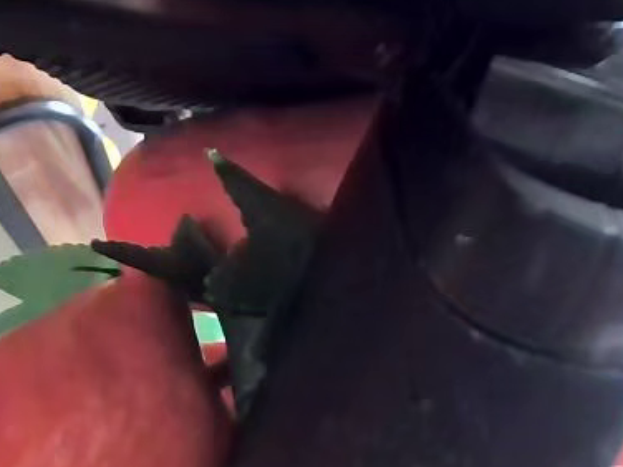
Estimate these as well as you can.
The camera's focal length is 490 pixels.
the surface at 135,288 depth estimate - 6.6 cm.
camera range to the surface at 608,370 - 4.7 cm.
sensor-to-surface at 244,312 distance - 6.6 cm.
the surface at 227,441 camera depth - 6.5 cm.
spatial distance the surface at 108,323 to the surface at 227,441 - 2.2 cm.
direct distance the surface at 565,169–the surface at 244,312 - 4.1 cm.
the surface at 108,323 distance from lens - 6.2 cm.
the surface at 565,169 depth estimate - 5.0 cm.
